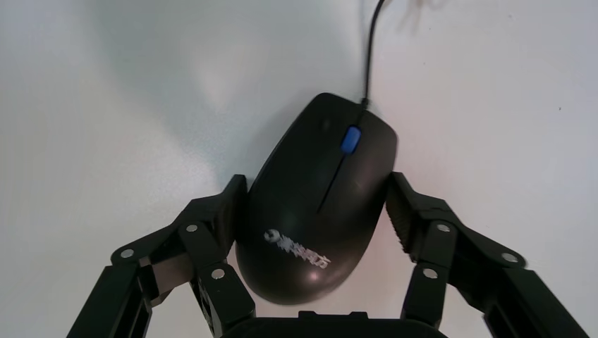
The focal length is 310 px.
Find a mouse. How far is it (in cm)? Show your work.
Pixel: (316, 196)
Endpoints: (267, 300), (363, 108)
Apparent size = sqrt((363 - 267)^2 + (300 - 108)^2) = 215 px
True size ≈ 9.6 cm
Depth = focal length * true size / apparent size = 310 * 9.6 / 215 = 13.8 cm
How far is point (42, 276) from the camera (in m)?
0.146
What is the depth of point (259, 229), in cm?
13.1
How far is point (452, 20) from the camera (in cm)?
17.6
